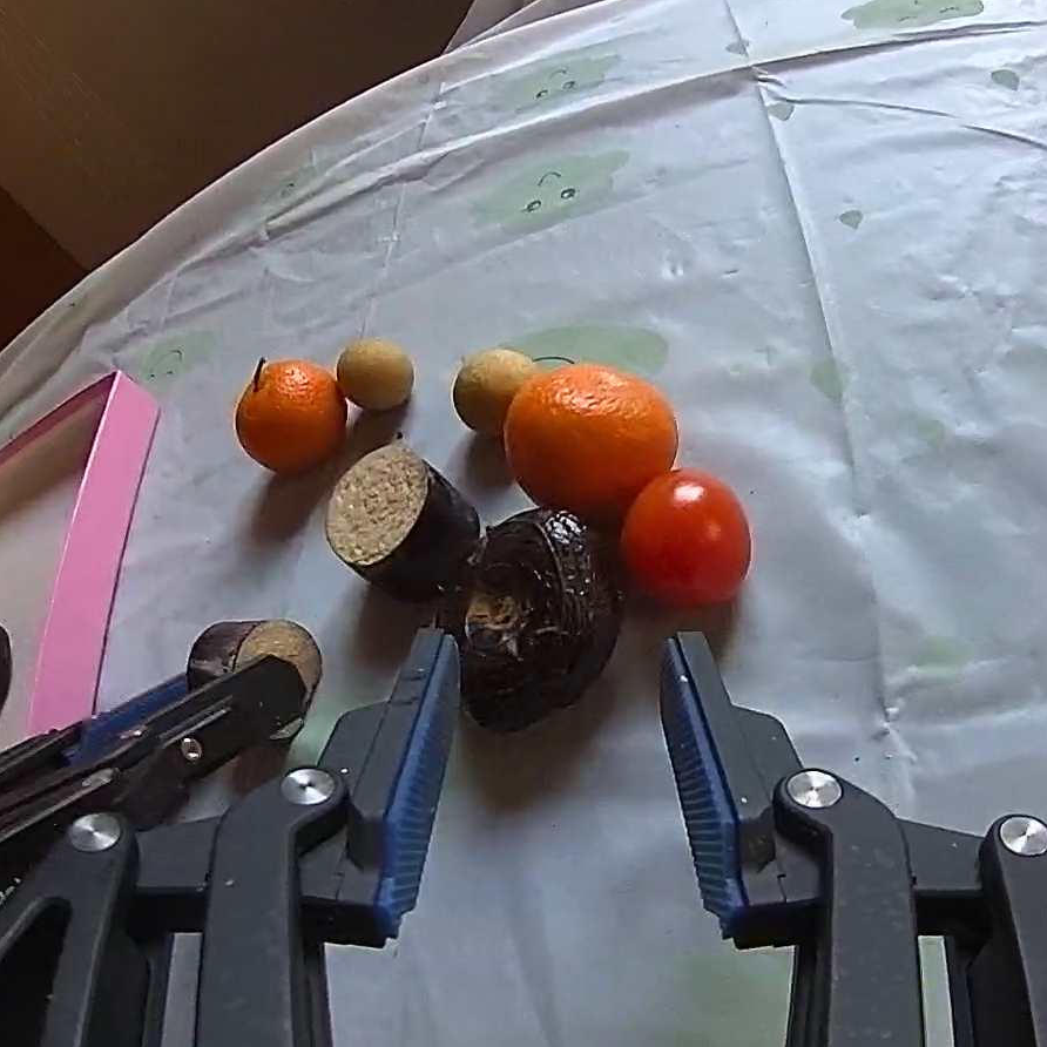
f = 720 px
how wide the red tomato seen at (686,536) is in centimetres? About 2.8 cm.
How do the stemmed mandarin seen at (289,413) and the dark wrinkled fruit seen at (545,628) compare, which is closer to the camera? The dark wrinkled fruit.
